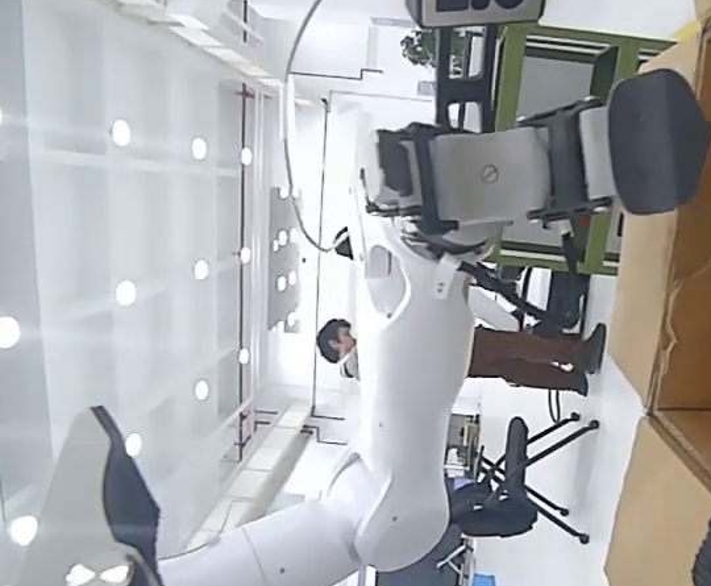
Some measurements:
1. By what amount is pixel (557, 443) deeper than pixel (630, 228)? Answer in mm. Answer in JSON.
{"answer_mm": 2605}
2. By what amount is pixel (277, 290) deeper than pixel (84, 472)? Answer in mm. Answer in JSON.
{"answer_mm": 6591}
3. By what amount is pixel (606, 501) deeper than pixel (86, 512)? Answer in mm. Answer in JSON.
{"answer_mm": 2336}
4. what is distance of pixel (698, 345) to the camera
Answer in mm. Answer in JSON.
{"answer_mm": 355}
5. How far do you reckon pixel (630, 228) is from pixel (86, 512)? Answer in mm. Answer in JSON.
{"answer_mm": 437}
